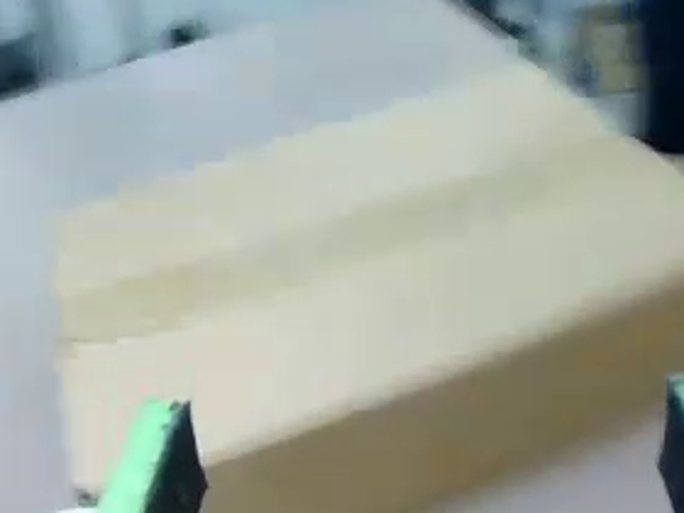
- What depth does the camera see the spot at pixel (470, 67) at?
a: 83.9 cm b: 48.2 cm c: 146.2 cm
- a
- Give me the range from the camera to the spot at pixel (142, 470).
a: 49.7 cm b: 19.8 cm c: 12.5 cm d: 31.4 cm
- c
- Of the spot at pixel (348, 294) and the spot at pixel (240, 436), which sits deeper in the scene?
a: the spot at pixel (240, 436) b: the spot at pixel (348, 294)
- b
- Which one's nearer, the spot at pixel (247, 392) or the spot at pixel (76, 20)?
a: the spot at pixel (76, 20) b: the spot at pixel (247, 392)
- b
